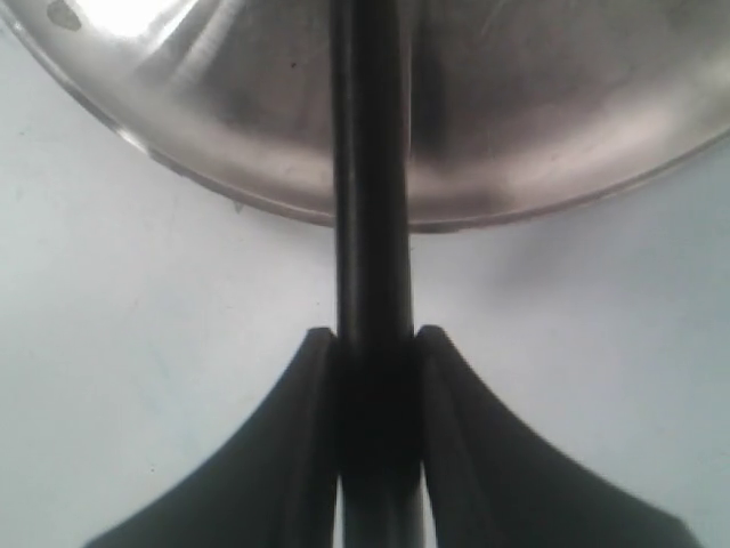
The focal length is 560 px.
Which is more close to camera, pixel (153, 483) or pixel (548, 376)? Tell me briefly.
The closer one is pixel (548, 376).
Estimate the distance that separates pixel (24, 81) and pixel (118, 55). [cm] Tell me briefly.
That's roughly 5.1 cm.
Need to know the nearer one: pixel (157, 107) or pixel (35, 155). Tell me briefly.
Pixel (157, 107) is nearer.
